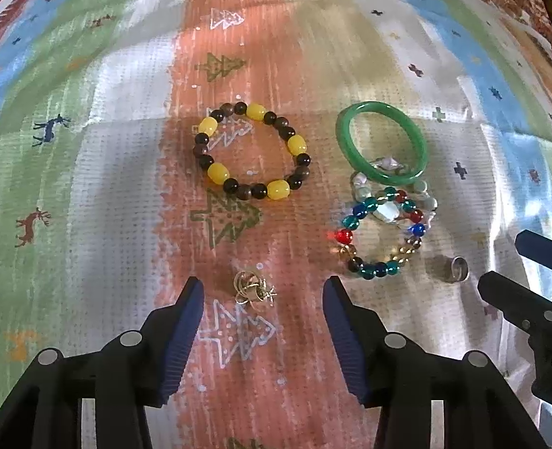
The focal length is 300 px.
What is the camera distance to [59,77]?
7.53 inches

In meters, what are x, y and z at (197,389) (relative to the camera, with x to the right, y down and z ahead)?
(-0.042, 0.091, 0.139)

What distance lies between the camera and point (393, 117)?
0.714 feet

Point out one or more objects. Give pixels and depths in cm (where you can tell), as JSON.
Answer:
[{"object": "silver ring", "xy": [455, 267]}, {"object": "yellow-and-brown bead bracelet", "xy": [252, 157]}, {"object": "cloth", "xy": [65, 183], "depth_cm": 16.4}, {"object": "multicoloured bead bracelet", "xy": [381, 231]}, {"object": "green bangle", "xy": [381, 143]}]

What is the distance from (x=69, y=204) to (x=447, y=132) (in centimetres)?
30.6

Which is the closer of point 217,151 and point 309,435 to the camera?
point 309,435

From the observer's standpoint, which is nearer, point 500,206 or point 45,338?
point 45,338

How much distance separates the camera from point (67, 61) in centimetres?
19.9

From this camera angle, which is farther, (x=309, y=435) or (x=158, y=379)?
(x=309, y=435)

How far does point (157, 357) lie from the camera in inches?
2.82

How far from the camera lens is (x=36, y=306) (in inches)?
5.31

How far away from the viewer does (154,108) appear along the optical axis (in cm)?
19.4

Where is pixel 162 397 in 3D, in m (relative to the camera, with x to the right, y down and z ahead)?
(-0.029, 0.046, 0.063)

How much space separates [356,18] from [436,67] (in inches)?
4.17

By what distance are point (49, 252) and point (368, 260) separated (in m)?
0.206

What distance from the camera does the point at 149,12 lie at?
23.5 centimetres

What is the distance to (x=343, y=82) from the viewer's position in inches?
8.82

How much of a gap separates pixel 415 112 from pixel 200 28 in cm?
21.3
